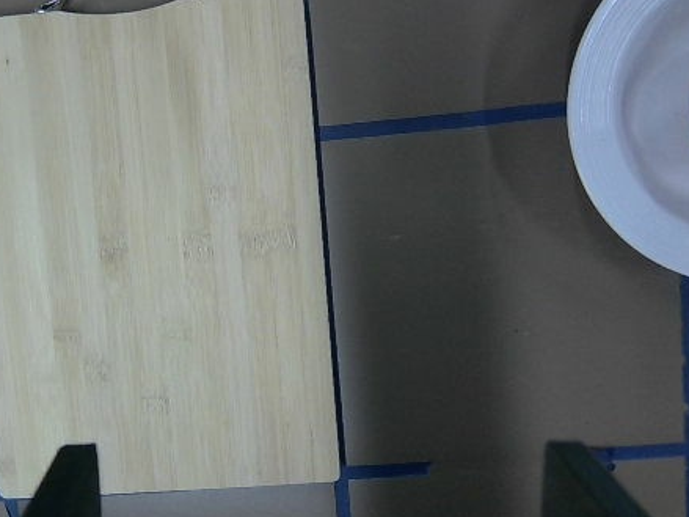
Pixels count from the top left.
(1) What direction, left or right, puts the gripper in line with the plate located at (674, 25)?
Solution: right
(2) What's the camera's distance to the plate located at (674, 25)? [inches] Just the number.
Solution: 17.8
